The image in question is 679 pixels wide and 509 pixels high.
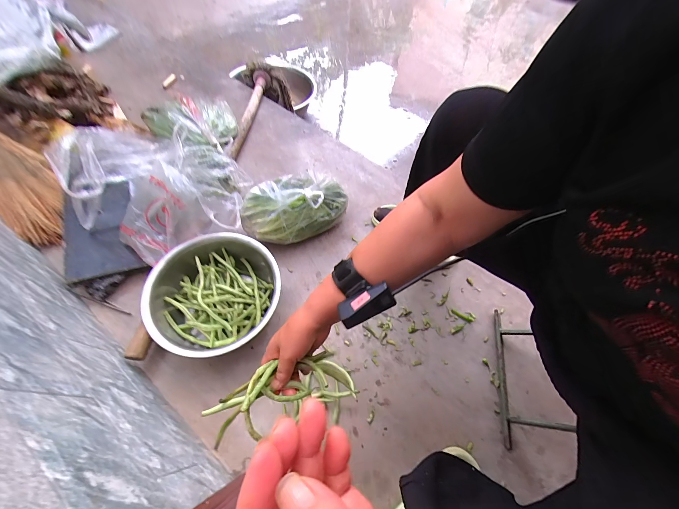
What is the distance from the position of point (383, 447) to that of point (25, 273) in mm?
742

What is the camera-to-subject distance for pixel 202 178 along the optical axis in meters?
0.705

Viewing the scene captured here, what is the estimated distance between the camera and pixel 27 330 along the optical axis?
374mm

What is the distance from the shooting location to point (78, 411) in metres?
0.325

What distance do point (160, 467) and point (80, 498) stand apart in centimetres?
15.0

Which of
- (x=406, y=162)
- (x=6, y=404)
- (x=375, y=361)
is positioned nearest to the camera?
(x=6, y=404)

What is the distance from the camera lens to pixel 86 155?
58.7cm

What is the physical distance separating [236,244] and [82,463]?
453 mm

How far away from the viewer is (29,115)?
0.776 metres

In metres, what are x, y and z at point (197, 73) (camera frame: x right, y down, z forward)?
(-0.534, -0.679, 1.072)

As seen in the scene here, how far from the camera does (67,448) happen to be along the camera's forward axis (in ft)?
0.871

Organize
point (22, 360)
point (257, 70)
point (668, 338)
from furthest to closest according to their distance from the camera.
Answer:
point (257, 70)
point (22, 360)
point (668, 338)

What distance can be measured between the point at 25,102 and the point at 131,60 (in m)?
0.500

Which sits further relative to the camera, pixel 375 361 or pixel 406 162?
pixel 406 162

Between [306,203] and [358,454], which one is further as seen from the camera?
[306,203]

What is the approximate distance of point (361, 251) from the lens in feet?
1.216

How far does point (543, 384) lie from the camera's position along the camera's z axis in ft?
2.045

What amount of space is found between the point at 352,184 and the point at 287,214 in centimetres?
28.5

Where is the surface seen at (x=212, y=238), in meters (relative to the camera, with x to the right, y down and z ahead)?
(-0.283, -0.036, 0.635)

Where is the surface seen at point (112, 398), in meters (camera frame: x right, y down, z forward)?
(-0.324, 0.205, 0.409)

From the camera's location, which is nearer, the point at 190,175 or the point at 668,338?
the point at 668,338

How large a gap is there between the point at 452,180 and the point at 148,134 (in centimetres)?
99.7

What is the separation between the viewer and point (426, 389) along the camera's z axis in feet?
1.994
